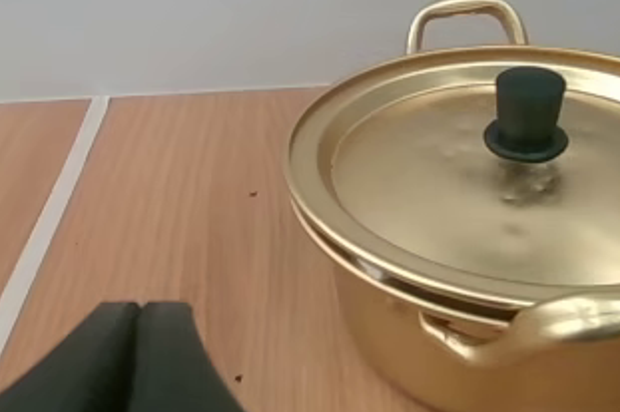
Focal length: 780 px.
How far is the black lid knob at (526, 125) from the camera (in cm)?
26.8
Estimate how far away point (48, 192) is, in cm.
41.9
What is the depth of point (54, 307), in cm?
33.8
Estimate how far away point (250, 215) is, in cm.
38.3
